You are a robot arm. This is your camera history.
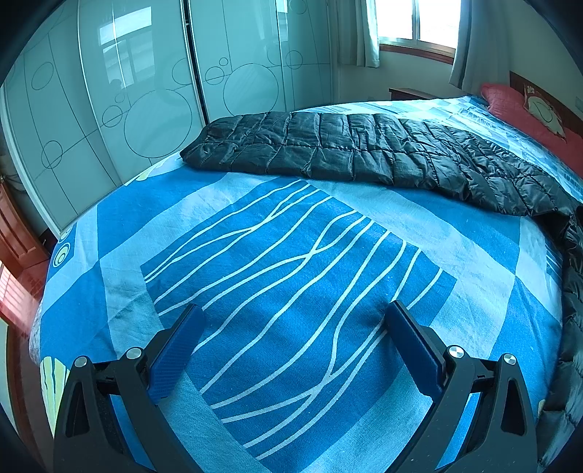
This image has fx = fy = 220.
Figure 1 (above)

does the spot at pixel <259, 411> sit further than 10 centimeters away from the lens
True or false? false
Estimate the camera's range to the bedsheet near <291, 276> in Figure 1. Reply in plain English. Estimated at 11.5 centimeters.
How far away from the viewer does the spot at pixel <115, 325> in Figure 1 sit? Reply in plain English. 9.5 centimeters.
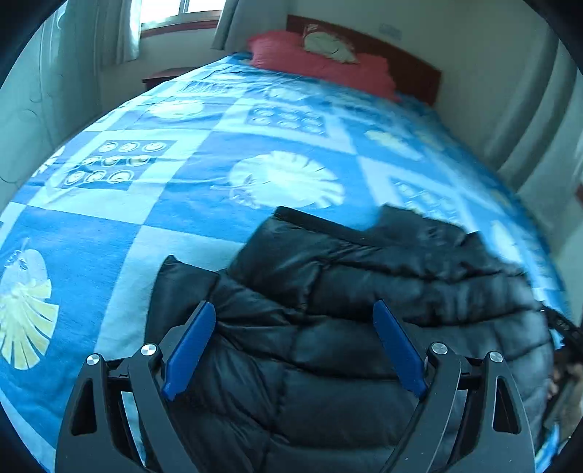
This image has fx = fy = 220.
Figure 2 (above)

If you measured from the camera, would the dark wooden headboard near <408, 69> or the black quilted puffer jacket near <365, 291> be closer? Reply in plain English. The black quilted puffer jacket is nearer the lens.
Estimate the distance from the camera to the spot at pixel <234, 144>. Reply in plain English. 28.4 centimeters or so.
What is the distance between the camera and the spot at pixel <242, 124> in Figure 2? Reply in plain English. 33.8 centimeters.
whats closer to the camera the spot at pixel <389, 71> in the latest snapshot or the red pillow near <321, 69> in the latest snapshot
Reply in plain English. The red pillow near <321, 69> in the latest snapshot.
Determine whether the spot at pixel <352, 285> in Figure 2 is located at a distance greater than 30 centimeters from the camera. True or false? false
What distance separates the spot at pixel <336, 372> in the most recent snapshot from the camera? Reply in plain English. The camera is 10.8 centimeters from the spot at pixel <336, 372> in the most recent snapshot.
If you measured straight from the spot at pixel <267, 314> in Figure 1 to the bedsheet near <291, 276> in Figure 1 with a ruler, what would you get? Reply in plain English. I'd say 2.4 centimeters.
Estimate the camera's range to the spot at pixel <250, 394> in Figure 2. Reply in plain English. Close to 9.6 centimeters.
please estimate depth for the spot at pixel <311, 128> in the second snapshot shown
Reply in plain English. 37.5 centimeters or so.
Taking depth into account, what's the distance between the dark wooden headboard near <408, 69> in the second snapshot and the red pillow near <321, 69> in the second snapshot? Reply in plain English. About 74.3 centimeters apart.
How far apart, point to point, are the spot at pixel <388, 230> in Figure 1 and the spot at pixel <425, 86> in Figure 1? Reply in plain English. I get 183.6 centimeters.
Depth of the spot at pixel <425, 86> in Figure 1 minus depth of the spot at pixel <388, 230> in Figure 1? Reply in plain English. Just about 103.6 centimeters.
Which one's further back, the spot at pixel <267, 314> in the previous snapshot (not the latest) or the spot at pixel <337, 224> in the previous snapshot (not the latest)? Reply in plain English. It's the spot at pixel <337, 224> in the previous snapshot (not the latest).
